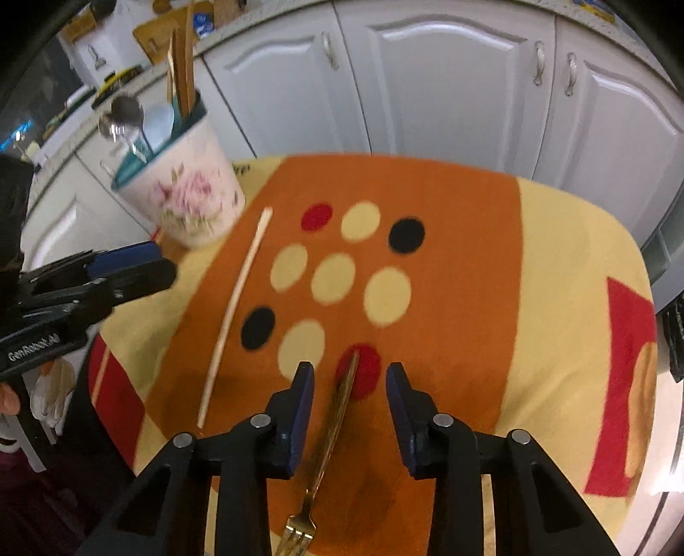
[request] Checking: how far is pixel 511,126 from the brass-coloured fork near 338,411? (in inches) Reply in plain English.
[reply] The real-world distance between pixel 511,126 and the brass-coloured fork near 338,411 is approximately 25.0 inches.
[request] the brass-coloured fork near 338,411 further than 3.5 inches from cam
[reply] yes
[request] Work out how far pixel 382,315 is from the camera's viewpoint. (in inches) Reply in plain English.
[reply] The picture puts pixel 382,315 at a depth of 6.5 inches.
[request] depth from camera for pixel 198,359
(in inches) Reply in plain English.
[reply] The estimated depth of pixel 198,359 from the camera is 7.2 inches.
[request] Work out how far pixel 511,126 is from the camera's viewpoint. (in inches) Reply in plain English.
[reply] From the viewpoint of this photo, pixel 511,126 is 15.4 inches away.
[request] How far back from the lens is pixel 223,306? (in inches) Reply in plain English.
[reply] In this image, the depth of pixel 223,306 is roughly 7.9 inches.
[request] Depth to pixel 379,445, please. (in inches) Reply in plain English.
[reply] Pixel 379,445 sits 5.1 inches from the camera.
